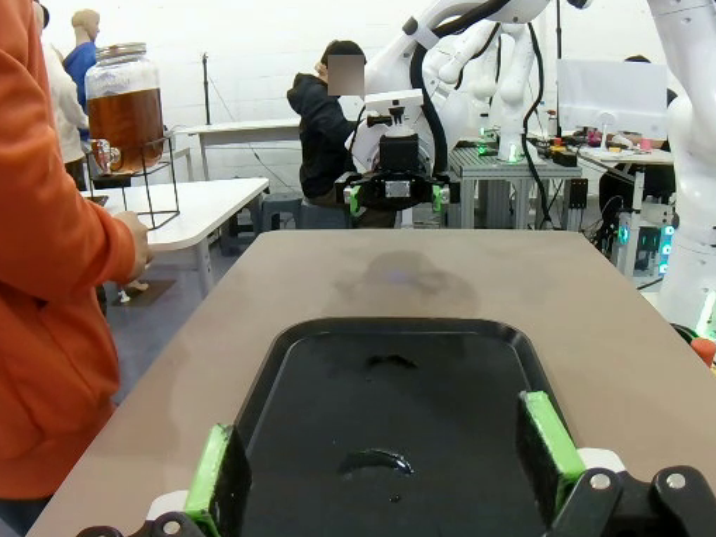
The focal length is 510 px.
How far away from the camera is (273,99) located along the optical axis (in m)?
3.95

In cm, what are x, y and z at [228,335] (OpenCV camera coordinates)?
(-14.9, 7.6, 56.5)

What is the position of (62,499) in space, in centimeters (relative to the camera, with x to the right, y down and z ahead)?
(-22.8, 17.4, 31.5)

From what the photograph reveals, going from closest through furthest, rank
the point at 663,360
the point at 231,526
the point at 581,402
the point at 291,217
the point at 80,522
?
the point at 231,526 → the point at 80,522 → the point at 581,402 → the point at 663,360 → the point at 291,217

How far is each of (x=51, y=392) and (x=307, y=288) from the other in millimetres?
360

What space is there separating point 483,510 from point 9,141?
1.459ft

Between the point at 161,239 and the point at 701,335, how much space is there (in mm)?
949

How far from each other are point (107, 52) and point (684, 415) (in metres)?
1.06

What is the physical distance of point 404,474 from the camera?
356 millimetres

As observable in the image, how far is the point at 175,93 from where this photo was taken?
13.018ft

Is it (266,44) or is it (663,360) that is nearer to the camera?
(663,360)

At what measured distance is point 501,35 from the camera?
97.04 inches

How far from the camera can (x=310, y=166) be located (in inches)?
102.11

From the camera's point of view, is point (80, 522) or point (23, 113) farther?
point (23, 113)

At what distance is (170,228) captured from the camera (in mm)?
949

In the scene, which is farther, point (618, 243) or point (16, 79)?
point (618, 243)

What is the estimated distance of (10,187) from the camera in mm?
325

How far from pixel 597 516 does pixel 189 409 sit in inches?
16.19

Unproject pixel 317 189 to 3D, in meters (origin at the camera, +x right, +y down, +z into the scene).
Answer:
(-0.215, -0.417, 2.632)

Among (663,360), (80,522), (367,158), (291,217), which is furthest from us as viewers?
(291,217)

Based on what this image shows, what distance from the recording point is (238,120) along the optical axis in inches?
159.03

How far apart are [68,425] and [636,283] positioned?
9.100 ft

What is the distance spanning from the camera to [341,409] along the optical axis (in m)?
0.43
